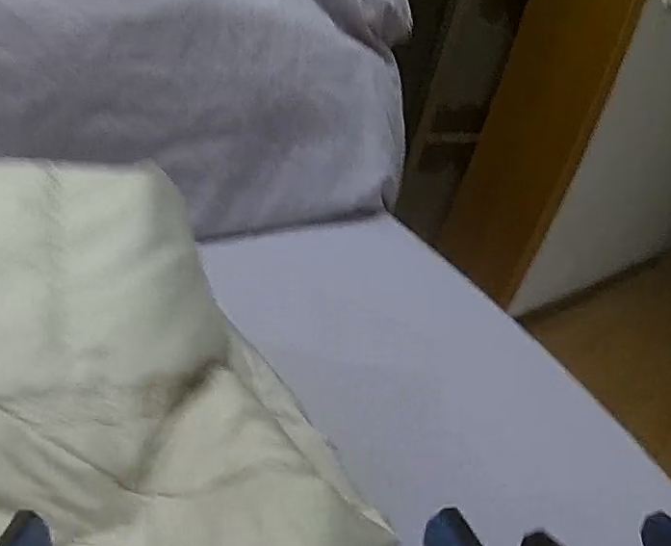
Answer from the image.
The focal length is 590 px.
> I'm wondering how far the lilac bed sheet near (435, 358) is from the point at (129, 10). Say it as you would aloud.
Three hundred seventy-five millimetres
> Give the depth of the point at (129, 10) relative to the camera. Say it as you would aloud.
Four hundred five millimetres
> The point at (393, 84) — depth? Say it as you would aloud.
Six hundred seventy-five millimetres
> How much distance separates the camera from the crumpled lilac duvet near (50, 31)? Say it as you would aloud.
Three hundred seventy-three millimetres
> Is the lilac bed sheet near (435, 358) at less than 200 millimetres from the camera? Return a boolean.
False
